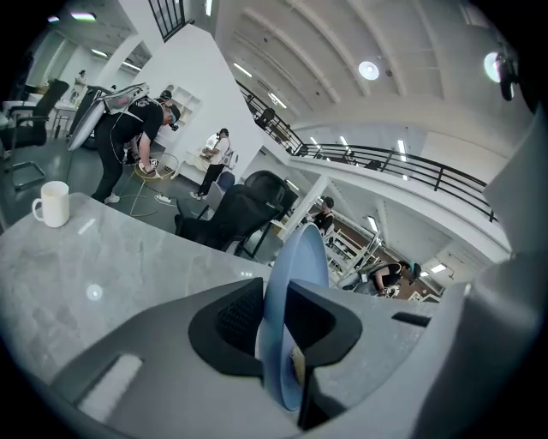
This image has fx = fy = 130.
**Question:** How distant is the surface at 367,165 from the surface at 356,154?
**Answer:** 0.55 meters

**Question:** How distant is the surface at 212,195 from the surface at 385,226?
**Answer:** 4.92 meters

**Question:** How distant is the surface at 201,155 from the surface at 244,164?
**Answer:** 1.10 meters

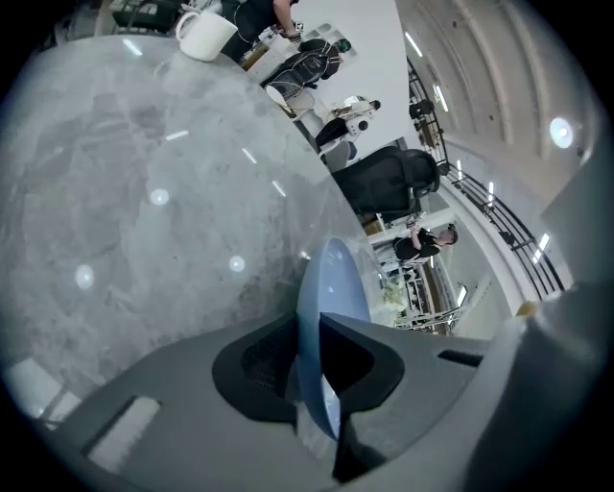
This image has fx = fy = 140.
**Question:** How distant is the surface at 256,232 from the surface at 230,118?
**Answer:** 0.18 meters

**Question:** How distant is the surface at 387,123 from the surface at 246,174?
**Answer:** 3.53 meters

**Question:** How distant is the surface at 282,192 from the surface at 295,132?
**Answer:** 0.27 meters

